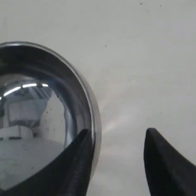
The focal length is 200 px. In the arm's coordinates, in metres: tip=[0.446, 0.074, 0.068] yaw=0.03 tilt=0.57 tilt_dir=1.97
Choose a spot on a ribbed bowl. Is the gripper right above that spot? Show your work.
Ribbed bowl: at (30, 102)
Where the gripper would land: (133, 136)
Error right in the picture ≈ -0.082 m
Error up in the picture ≈ 0.028 m
Picture right, in the arm's axes = (cos(yaw), sin(yaw)) = (cos(0.03), sin(0.03)) = (1.000, 0.030)
Picture up, in the arm's axes = (-sin(yaw), cos(yaw)) = (-0.030, 1.000)
Move = error right · picture right + error up · picture up = -0.082 · (1.000, 0.030) + 0.028 · (-0.030, 1.000) = (-0.083, 0.026) m
Target = tip + move = (0.446, 0.074) + (-0.083, 0.026) = (0.363, 0.100) m
Length of the move = √((-0.083)² + 0.026²) = 0.087 m
Lined up (within 0.02 m)? 0.087 ≥ 0.02, so no
